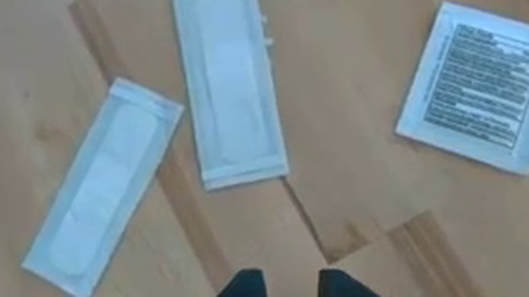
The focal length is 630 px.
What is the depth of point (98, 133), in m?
0.26
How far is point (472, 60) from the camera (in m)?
0.24
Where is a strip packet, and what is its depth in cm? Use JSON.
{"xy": [221, 73], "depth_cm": 25.6}
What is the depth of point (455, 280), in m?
0.23
